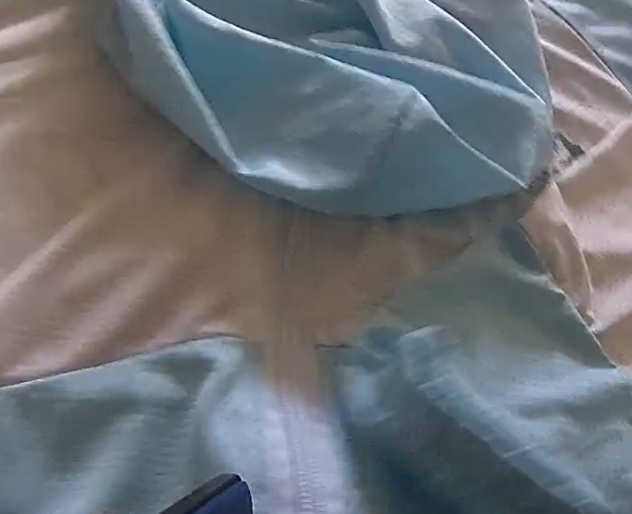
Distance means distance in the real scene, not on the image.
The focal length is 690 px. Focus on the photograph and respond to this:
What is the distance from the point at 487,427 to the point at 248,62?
0.149 meters

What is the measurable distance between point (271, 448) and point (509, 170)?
132 mm

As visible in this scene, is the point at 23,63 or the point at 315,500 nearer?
the point at 315,500

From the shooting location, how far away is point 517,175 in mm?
242

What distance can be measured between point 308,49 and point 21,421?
15.6 cm

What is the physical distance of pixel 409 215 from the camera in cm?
24.1

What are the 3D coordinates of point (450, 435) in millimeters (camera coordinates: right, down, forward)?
(37, 50, 186)

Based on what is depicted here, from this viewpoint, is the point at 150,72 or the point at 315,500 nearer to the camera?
the point at 315,500

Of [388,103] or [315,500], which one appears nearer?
[315,500]

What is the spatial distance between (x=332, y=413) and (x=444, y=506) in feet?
0.138

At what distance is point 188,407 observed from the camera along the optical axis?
187 mm

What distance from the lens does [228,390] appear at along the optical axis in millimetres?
193

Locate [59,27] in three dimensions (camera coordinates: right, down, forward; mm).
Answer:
(-107, -93, 257)

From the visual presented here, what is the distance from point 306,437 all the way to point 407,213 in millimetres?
88

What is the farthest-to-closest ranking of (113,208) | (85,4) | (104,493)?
(85,4) > (113,208) > (104,493)

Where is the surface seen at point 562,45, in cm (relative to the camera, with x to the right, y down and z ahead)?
(11.9, -10.8, 31.9)

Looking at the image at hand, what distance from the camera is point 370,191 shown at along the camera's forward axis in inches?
8.81

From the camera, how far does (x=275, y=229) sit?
0.745 ft

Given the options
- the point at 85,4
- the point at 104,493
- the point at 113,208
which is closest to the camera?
the point at 104,493

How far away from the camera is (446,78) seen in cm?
25.1

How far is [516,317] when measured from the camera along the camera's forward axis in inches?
8.77

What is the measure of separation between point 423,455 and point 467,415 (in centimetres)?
1.7

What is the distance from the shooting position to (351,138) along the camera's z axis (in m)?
0.223
